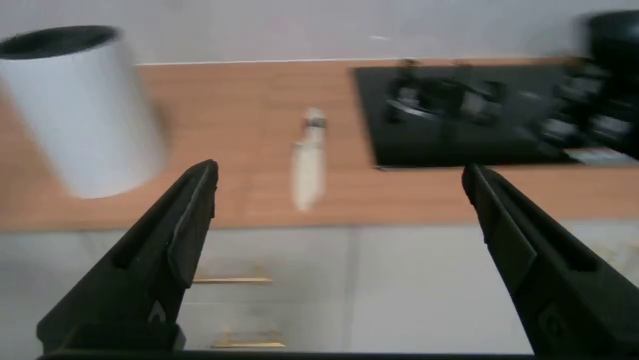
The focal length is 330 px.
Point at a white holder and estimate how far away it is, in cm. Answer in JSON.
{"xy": [85, 105], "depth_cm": 37.7}
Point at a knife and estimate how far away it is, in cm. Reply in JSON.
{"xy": [308, 172], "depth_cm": 47.5}
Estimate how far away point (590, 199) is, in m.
0.461
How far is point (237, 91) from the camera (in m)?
0.720
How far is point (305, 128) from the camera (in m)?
0.591
